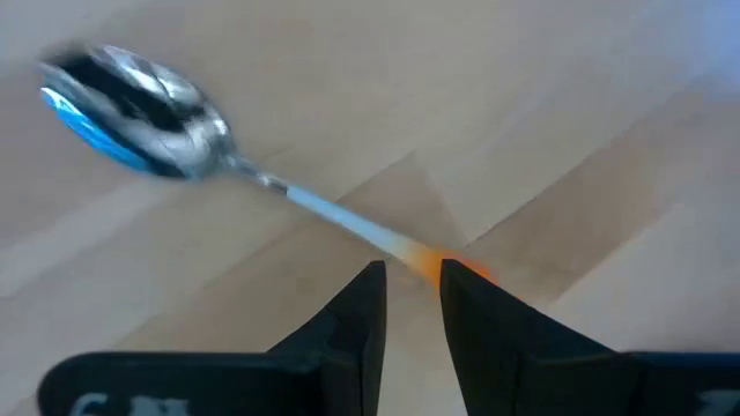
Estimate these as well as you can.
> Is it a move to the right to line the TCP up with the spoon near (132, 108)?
No
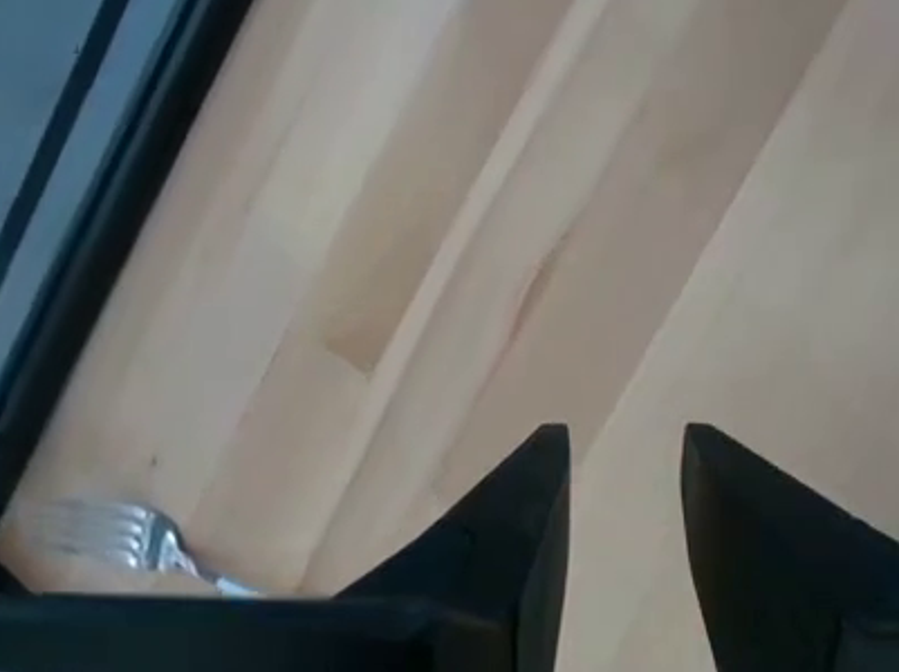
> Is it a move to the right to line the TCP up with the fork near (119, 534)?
No
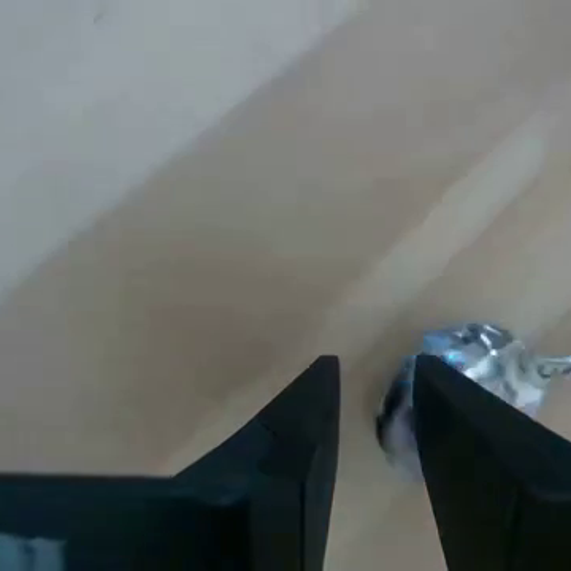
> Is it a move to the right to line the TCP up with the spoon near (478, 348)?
Yes
